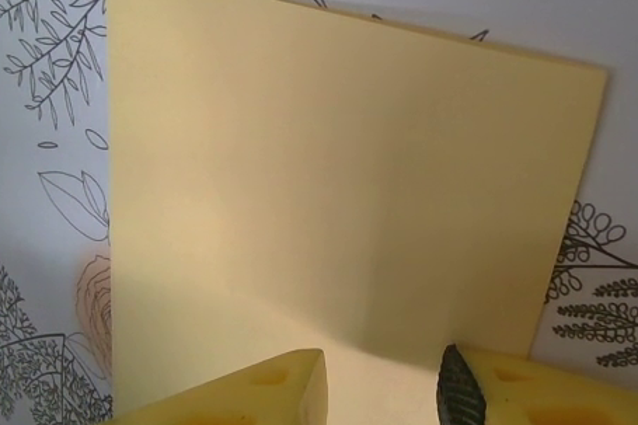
the sheet at (356, 178) side-to-side offset from the jaws (metres) ... left 0.006
Image up/down needed from the tool axis for the sheet at (356, 178) ... up
forward gap from the gripper tips along the gripper's pointing direction to the sheet at (356, 178) (metres) ... 0.012
